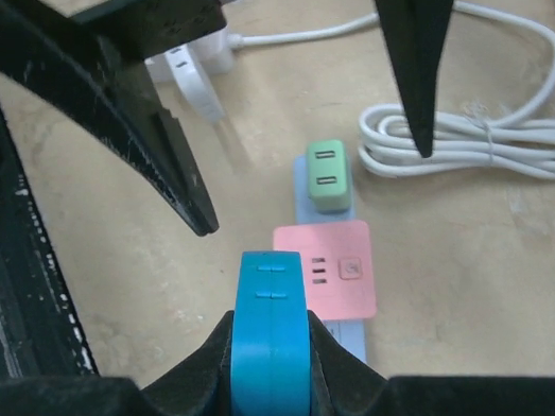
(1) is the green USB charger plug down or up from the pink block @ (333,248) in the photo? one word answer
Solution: Up
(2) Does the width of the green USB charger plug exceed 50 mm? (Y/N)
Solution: N
